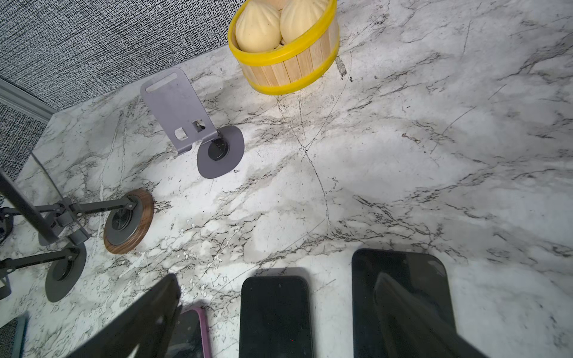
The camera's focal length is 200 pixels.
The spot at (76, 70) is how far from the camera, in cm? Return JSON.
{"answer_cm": 52.4}

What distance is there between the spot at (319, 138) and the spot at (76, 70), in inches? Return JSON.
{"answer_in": 26.6}

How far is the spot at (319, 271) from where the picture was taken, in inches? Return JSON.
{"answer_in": 8.0}

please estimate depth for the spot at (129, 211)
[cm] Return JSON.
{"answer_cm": 30.8}

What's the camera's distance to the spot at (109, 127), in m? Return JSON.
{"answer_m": 0.463}

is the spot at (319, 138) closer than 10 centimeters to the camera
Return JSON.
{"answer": false}

